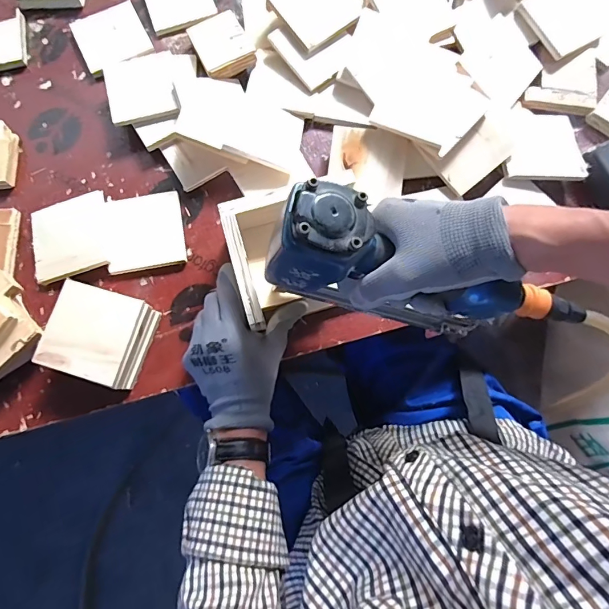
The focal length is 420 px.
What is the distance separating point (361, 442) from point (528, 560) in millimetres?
269

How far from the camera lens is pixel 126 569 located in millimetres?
997

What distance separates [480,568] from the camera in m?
0.238

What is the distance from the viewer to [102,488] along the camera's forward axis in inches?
41.00

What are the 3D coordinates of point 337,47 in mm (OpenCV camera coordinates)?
(41, -326, 520)

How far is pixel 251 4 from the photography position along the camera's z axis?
1.739 feet

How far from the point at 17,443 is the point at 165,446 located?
359mm

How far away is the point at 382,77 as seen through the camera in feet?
1.694

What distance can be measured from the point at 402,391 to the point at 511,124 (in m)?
0.361

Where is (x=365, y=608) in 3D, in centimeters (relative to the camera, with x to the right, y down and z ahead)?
(3.6, 18.4, 27.3)

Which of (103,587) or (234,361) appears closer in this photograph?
(234,361)

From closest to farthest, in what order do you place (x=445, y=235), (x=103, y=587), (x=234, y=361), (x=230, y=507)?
1. (x=445, y=235)
2. (x=230, y=507)
3. (x=234, y=361)
4. (x=103, y=587)

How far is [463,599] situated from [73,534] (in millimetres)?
1085

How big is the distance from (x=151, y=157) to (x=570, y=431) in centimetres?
77.8

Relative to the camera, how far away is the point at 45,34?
54.2 centimetres

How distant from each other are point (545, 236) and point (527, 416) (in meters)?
0.386

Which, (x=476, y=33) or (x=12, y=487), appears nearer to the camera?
(x=476, y=33)

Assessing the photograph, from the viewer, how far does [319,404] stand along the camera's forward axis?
102.7 cm

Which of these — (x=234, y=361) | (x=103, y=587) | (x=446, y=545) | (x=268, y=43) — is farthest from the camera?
(x=103, y=587)

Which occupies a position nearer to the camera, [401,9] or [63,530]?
[401,9]

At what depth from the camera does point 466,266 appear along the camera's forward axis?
288 mm

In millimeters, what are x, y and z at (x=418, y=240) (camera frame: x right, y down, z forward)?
(78, -45, 299)

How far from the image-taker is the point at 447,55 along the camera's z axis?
0.521 m
